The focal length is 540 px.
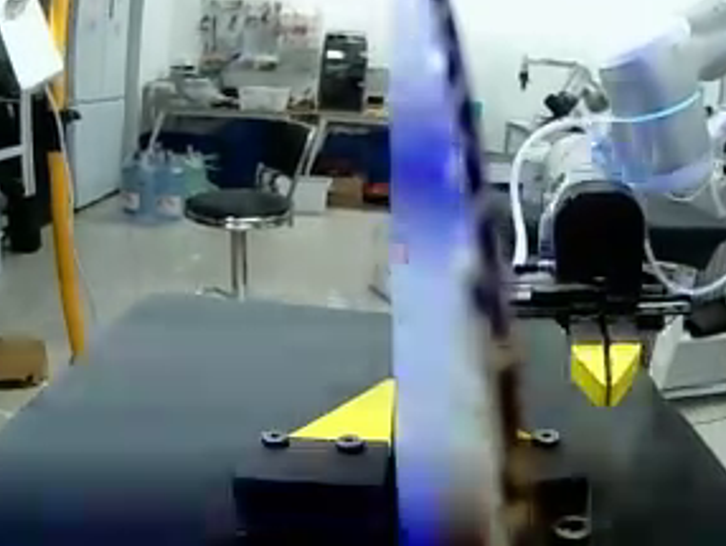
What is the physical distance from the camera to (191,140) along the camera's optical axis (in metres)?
4.346

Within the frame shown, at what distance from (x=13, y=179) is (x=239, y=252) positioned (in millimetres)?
2253

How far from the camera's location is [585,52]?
14.132ft

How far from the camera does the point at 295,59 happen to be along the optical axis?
177.59 inches

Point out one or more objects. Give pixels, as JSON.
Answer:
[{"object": "cardboard", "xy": [435, 356]}]

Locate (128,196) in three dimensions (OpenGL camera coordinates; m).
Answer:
(-1.713, 0.500, -3.612)

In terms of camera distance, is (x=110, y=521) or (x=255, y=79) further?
(x=255, y=79)

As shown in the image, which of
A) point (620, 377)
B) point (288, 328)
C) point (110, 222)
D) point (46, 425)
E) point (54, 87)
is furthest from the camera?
point (110, 222)

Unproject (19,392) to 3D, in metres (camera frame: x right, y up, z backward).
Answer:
(-1.263, -0.484, -1.653)

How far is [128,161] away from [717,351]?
392.7cm

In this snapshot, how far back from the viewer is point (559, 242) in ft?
1.207

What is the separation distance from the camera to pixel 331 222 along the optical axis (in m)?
3.921

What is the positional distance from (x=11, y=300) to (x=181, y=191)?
5.099 ft

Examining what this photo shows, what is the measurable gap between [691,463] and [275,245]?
313.9 cm

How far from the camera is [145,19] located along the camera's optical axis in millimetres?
3981

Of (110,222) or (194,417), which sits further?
(110,222)

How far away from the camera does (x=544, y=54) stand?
433.3 cm

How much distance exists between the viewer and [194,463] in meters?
0.436
